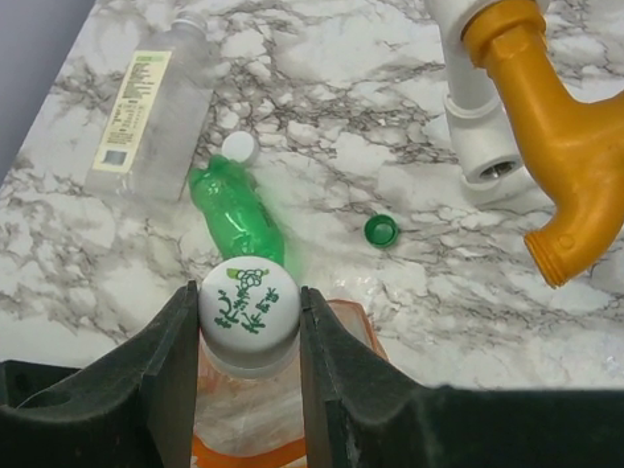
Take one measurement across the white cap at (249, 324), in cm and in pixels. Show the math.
Real span: about 3.4 cm
Edges: (249, 257), (249, 377)
Span in the image = 377 - 257 = 120 px
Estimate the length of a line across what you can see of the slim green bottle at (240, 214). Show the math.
Real span: about 5.4 cm
Edges: (211, 231), (261, 203)
Span in the image = sqrt((261 - 211)^2 + (231 - 203)^2) = 57 px
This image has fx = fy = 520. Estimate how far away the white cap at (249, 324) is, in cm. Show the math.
Distance from the camera = focal length * real span / span in the image = 520 * 3.4 / 120 = 14.7 cm
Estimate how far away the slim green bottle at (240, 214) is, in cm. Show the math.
Distance from the camera = focal length * real span / span in the image = 520 * 5.4 / 57 = 49.3 cm
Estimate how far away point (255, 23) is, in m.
0.612
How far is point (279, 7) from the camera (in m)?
0.607
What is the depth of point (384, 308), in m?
0.467
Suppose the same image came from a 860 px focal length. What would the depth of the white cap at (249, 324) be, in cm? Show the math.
Distance from the camera = focal length * real span / span in the image = 860 * 3.4 / 120 = 24.4 cm
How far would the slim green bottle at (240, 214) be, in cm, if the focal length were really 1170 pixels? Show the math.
Distance from the camera = focal length * real span / span in the image = 1170 * 5.4 / 57 = 110.8 cm
